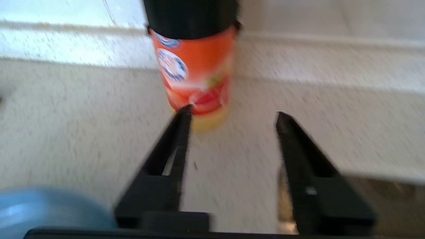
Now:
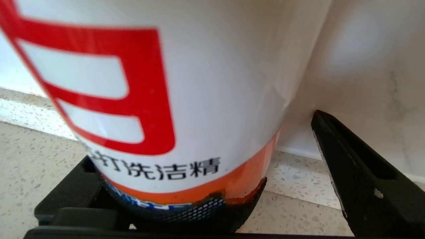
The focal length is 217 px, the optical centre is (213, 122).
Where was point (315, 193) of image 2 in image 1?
[286, 68]
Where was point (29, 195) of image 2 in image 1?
[60, 102]
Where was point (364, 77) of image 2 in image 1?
out of view
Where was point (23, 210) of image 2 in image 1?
[60, 112]
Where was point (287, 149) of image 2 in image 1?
[261, 34]
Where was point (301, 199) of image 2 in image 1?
[276, 77]
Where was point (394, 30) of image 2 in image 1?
out of view
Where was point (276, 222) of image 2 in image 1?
[257, 93]
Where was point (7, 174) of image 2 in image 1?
[36, 92]
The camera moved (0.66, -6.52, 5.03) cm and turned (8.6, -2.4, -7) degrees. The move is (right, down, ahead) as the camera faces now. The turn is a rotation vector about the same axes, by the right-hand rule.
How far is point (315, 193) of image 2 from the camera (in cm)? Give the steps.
In image 1: (286, 68)
Lens distortion: small
With the camera's turn undone = (286, 68) rotated by (-8.6, 2.4, 7) degrees = (299, 111)
Disparity in y = 111 - 193 = -82 px
Pixels from centre = 111 - 122 = -11 px
Depth = (focal length * move down - pixels from centre * move ahead) / disparity = (217 * (-6.52) - (-11) * 5.03) / (-82) = (-1414.84 - (-55.33)) / (-82) = -1359.51 / (-82) = 16.6 cm
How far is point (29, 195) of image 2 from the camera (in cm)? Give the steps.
In image 1: (60, 102)
Lens distortion: small
With the camera's turn undone = (60, 102) rotated by (-8.6, 2.4, 7) degrees = (76, 117)
Disparity in y = 117 - 195 = -78 px
Pixels from centre = 117 - 122 = -5 px
Depth = (focal length * move down - pixels from centre * move ahead) / disparity = (217 * (-6.52) - (-5) * 5.03) / (-78) = (-1414.84 - (-25.15)) / (-78) = -1389.69 / (-78) = 17.8 cm
